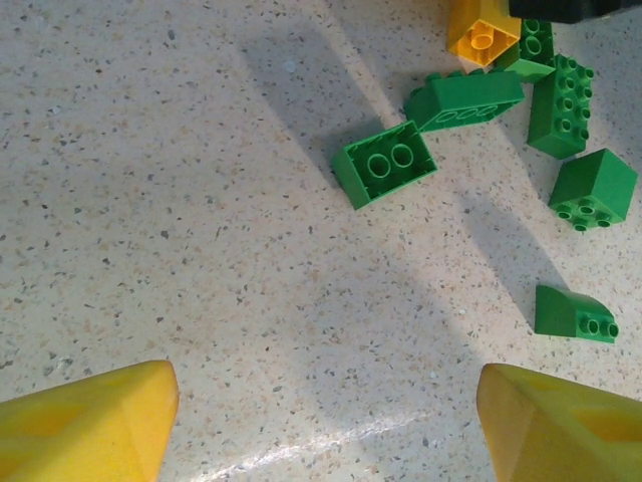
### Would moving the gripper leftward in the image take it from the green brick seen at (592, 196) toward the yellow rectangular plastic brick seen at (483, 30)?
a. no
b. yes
b.

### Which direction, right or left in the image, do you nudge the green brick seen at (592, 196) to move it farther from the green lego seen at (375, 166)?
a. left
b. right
b.

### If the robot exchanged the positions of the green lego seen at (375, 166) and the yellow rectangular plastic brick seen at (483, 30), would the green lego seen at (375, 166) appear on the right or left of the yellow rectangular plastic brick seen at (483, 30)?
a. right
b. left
a.

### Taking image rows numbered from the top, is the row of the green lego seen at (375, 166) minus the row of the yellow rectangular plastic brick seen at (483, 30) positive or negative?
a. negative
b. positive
b.

